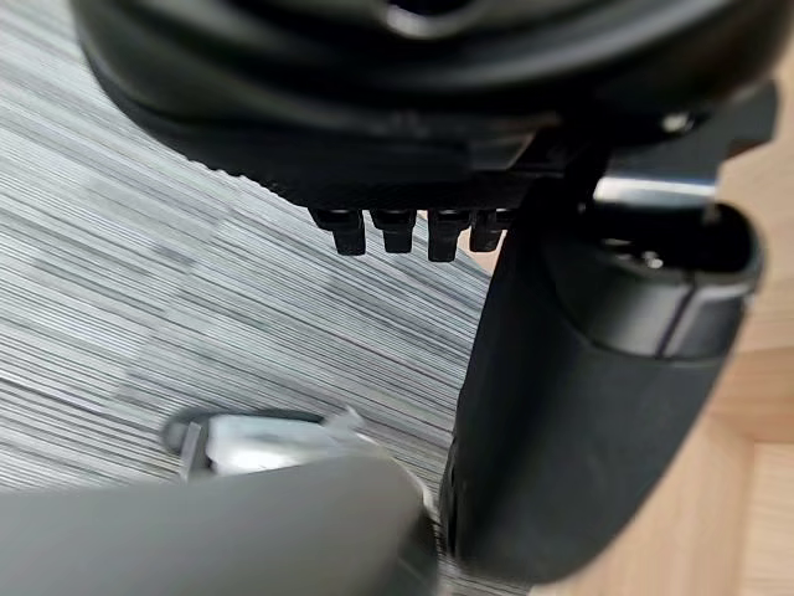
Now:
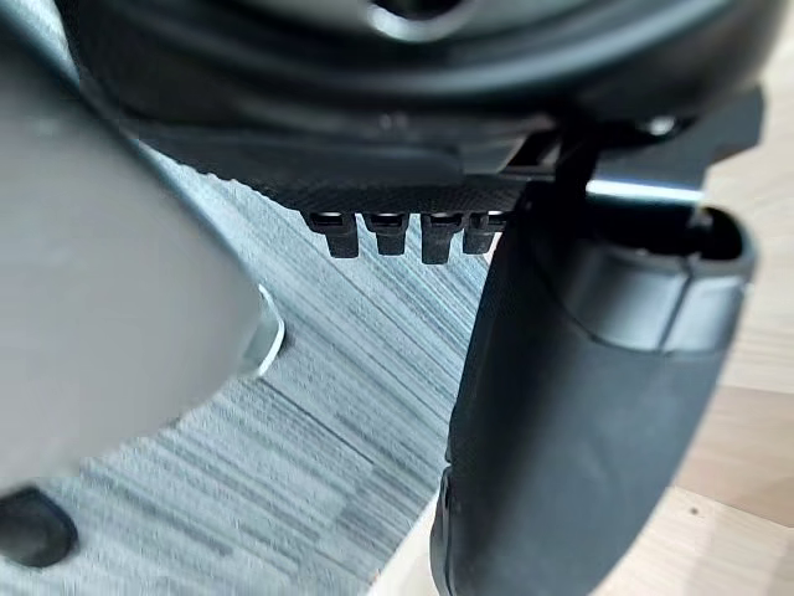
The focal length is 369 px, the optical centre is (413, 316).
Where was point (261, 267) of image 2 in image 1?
[289, 379]
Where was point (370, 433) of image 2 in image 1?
hidden
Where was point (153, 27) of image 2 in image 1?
on the gripper
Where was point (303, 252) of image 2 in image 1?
[324, 348]
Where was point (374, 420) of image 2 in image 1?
hidden
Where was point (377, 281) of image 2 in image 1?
[404, 347]
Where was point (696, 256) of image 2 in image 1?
on the gripper
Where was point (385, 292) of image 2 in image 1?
[415, 355]
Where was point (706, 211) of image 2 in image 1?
on the gripper
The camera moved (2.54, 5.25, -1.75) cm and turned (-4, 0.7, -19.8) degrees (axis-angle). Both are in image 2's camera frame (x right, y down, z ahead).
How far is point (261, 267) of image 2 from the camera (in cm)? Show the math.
In image 1: (289, 379)
Lens distortion: small
Without the rotation = (289, 379) rotated by (4, -0.7, 19.8) degrees = (275, 307)
Disparity in y = 307 - 267 = 40 px
Pixels from centre = 307 - 316 = -9 px
Depth = (focal length * move down - pixels from centre * move ahead) / disparity = (369 * 5.25 - (-9) * (-1.75)) / 40 = (1937.25 - 15.75) / 40 = 1921.5 / 40 = 48.0 cm
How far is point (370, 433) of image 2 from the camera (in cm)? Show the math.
In image 1: hidden, so can't triangulate
Estimated depth: about 55.1 cm
